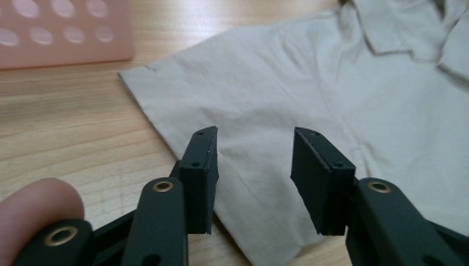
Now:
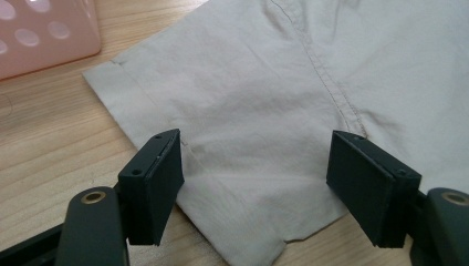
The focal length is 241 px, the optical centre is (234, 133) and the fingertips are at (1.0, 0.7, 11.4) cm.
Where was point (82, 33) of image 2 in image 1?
[122, 40]
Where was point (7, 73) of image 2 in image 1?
[41, 63]
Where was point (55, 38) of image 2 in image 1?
[99, 39]
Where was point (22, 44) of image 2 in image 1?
[67, 40]
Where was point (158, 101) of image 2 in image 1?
[190, 108]
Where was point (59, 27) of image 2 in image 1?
[105, 31]
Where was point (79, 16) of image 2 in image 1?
[125, 24]
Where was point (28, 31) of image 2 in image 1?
[77, 29]
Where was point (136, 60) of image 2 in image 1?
[168, 69]
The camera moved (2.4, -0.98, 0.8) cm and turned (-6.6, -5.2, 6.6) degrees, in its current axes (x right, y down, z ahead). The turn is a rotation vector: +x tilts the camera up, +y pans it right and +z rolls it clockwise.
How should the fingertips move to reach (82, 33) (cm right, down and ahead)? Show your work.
Same point in image 1: (122, 40)
Lens distortion: small
Without the rotation = (122, 40) rotated by (6.6, 5.2, -6.6) degrees = (131, 24)
Disparity in x = 131 - 82 = 49 px
Pixels from centre = 131 - 234 = -103 px
Depth = (focal length * move right - pixels from centre * move ahead) / disparity = (241 * 2.4 - (-103) * 0.8) / 49 = (578.4 - (-82.4)) / 49 = 660.8 / 49 = 13.5 cm
Right of the camera = (x - centre x) * depth / focal length = (82 - 234) * 13.5 / 241 = -8.5 cm
Down from the camera = (y - centre y) * depth / focal length = (33 - 133) * 13.5 / 241 = -5.6 cm
Offset = (right, down, depth) - fingertips = (-8.5, -5.6, 13.5) - (1.0, 0.7, 11.4) = (-9.5, -6.3, 2.1) cm
Between the fingers? no
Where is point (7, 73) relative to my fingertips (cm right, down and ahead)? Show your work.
Same point in image 1: (41, 63)
Lens distortion: small
Without the rotation = (41, 63) rotated by (6.6, 5.2, -6.6) degrees = (61, 59)
Disparity in x = 61 - 7 = 54 px
Pixels from centre = 61 - 234 = -173 px
Depth = (focal length * move right - pixels from centre * move ahead) / disparity = (241 * 2.4 - (-173) * 0.8) / 54 = (578.4 - (-138.4)) / 54 = 716.8 / 54 = 13.3 cm
Right of the camera ~ -12.7 cm
Down from the camera ~ -3.3 cm
Offset = (right, down, depth) - fingertips = (-12.7, -3.3, 13.3) - (1.0, 0.7, 11.4) = (-13.7, -4.0, 1.9) cm
Between the fingers? no
